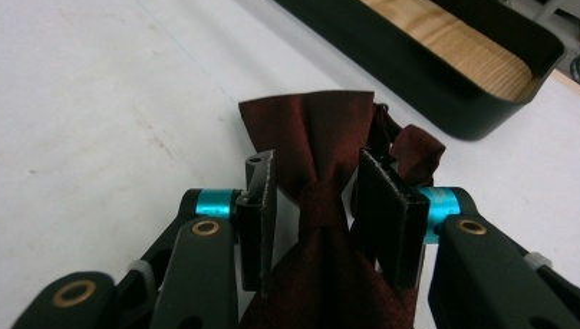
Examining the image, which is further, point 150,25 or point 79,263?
point 150,25

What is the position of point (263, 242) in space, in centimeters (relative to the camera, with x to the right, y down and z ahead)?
(-0.6, 1.8, 7.1)

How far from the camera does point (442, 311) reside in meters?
0.06

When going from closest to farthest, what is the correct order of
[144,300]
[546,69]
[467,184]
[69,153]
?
1. [144,300]
2. [69,153]
3. [467,184]
4. [546,69]

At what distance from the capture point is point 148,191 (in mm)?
112

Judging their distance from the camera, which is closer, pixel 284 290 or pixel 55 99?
pixel 284 290

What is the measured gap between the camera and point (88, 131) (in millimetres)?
120

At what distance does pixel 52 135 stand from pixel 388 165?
121 mm

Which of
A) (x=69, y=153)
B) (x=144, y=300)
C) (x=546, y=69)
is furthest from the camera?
(x=546, y=69)

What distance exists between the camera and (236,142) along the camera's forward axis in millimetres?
131

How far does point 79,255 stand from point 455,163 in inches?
6.30

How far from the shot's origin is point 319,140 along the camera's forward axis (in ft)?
0.35

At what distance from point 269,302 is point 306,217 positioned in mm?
25

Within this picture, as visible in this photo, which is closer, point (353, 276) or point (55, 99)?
point (353, 276)

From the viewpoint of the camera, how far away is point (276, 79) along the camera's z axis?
159 mm

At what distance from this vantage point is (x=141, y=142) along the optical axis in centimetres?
12.2

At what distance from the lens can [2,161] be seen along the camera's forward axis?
10.6cm

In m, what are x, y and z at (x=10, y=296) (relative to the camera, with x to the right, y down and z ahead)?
(-0.078, 0.037, 0.086)

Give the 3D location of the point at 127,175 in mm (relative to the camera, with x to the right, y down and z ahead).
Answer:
(-60, 4, 113)

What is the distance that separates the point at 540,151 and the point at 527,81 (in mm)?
48

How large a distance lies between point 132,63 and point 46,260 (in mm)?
92

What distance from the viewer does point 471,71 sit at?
185mm

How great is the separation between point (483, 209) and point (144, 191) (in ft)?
0.47
